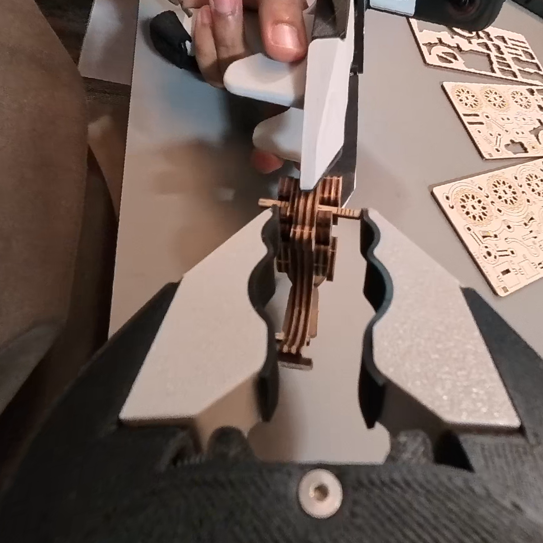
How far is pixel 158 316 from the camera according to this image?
8.9 cm

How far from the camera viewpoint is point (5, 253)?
0.16 meters

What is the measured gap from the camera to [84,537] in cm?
5.3

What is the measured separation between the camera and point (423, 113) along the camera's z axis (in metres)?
0.29

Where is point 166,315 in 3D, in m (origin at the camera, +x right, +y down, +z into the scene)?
(-0.023, 0.009, 0.089)

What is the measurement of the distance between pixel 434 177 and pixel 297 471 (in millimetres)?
259

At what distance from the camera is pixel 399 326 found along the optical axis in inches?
3.10

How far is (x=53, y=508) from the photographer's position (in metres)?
0.06

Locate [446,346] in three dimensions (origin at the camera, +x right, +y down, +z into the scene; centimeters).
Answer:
(3.7, 1.5, 7.3)

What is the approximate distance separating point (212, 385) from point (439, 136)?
0.29 m

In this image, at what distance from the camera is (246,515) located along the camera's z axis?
0.05 meters

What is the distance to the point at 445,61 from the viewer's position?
1.052 feet

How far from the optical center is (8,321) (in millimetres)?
155

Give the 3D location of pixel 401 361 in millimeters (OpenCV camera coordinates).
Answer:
(27, 18, 72)
